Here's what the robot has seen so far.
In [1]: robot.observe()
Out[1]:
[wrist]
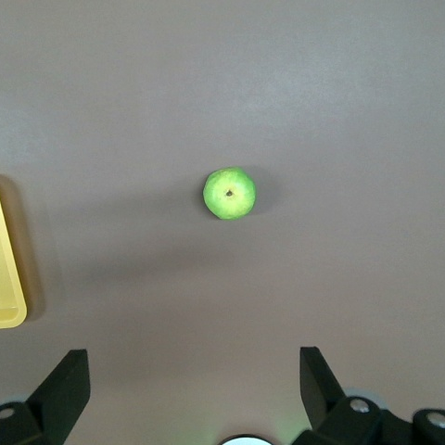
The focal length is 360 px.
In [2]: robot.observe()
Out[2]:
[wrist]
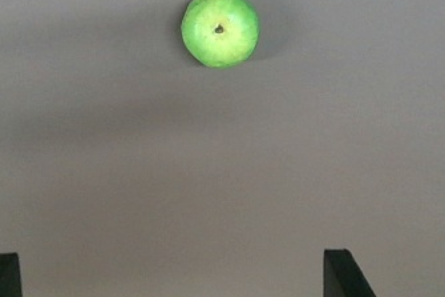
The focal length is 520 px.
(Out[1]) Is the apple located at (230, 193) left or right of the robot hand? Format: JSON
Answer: {"answer": "right"}
